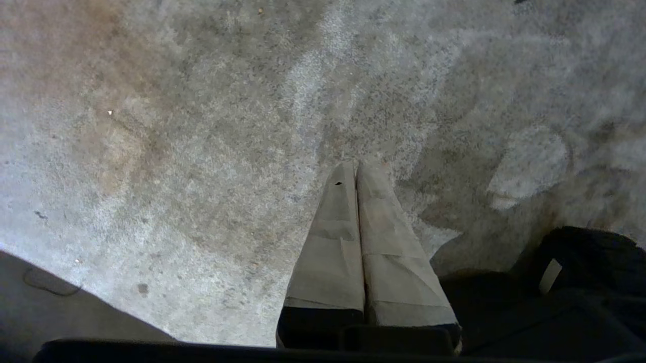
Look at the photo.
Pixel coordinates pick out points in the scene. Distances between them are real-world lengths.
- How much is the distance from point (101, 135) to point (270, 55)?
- approximately 0.261 metres
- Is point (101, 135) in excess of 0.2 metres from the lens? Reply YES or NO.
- YES
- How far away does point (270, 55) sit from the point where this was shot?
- approximately 0.391 metres
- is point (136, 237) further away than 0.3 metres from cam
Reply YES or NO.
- YES
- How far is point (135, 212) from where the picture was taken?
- approximately 0.489 metres
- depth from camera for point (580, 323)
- approximately 0.266 metres
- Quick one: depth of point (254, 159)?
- approximately 0.444 metres
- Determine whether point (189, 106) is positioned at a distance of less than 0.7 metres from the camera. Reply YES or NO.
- YES
